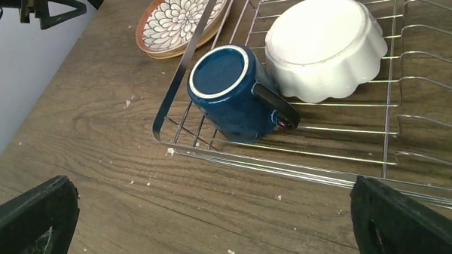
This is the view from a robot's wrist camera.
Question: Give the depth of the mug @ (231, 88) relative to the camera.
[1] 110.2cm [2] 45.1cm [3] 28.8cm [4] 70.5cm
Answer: 3

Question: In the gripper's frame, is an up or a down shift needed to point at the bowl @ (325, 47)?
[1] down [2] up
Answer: 1

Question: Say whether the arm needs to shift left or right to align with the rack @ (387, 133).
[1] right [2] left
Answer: 1

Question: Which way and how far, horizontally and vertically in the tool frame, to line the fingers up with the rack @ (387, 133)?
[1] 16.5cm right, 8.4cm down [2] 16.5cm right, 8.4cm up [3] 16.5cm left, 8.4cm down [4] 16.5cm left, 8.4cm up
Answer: 1

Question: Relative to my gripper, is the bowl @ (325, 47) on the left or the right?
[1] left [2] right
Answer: 2

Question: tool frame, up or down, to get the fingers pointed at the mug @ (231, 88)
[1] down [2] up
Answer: 1

